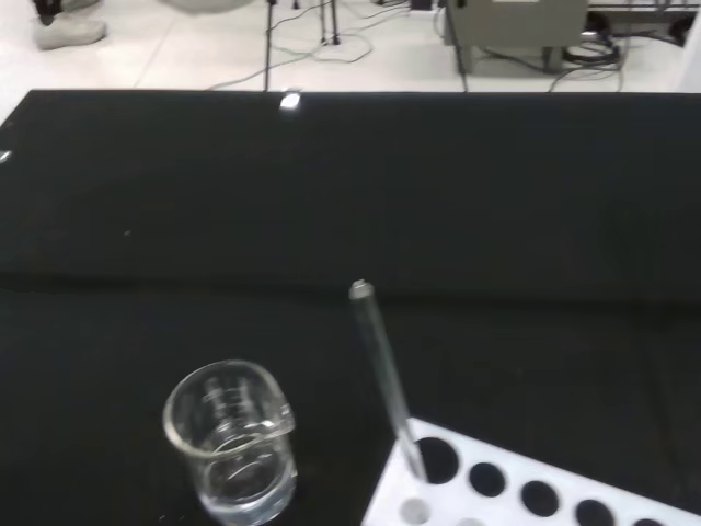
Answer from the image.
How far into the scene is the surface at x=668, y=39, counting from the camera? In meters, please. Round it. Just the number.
2.4
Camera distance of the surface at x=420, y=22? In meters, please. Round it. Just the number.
2.6
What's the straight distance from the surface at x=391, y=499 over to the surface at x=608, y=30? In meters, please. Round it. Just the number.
2.5
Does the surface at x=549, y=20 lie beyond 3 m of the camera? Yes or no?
no
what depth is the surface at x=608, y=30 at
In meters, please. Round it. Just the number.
2.5
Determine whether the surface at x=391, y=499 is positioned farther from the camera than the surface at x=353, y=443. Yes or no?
no
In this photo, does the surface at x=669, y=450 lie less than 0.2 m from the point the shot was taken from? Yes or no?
no
